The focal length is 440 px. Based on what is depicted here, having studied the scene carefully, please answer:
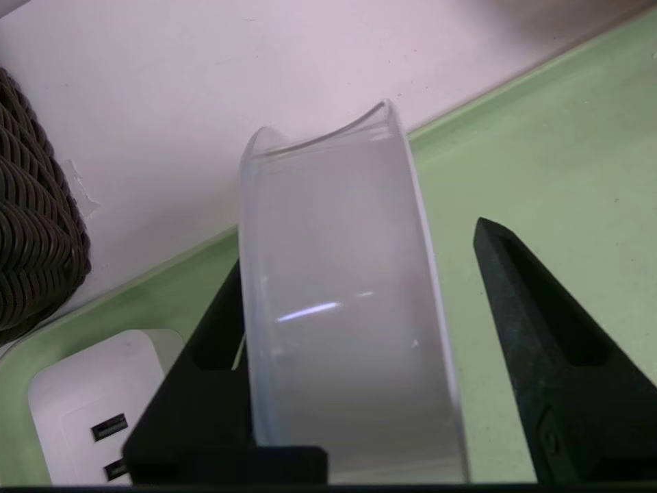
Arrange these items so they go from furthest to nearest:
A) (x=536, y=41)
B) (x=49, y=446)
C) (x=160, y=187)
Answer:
(x=160, y=187)
(x=536, y=41)
(x=49, y=446)

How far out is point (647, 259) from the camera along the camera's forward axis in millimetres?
166

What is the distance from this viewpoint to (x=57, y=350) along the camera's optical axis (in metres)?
0.195

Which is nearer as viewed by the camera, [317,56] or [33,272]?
[33,272]

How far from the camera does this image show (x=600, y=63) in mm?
177

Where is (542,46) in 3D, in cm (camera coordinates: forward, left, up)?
(18.4, -9.2, 8.6)

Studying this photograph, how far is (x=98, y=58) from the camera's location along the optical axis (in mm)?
223

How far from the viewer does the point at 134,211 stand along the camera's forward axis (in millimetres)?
209

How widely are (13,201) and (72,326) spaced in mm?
60

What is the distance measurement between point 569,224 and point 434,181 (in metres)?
0.056

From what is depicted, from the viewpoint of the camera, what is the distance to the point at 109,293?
197mm

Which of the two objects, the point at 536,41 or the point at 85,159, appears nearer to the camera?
the point at 536,41

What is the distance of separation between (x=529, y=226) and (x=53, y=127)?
0.230 m

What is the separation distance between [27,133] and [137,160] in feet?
0.155

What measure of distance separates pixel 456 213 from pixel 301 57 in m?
0.101

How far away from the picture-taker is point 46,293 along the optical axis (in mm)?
180

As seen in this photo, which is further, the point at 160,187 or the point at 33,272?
the point at 160,187

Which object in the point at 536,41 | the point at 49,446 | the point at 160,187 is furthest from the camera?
the point at 160,187

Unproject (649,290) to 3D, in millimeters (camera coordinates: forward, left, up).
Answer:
(165, -124, -17)

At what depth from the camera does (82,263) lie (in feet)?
0.674

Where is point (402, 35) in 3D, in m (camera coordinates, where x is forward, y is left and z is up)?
(0.197, -0.034, 0.095)

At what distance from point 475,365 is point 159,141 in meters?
0.173

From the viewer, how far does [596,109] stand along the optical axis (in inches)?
6.91
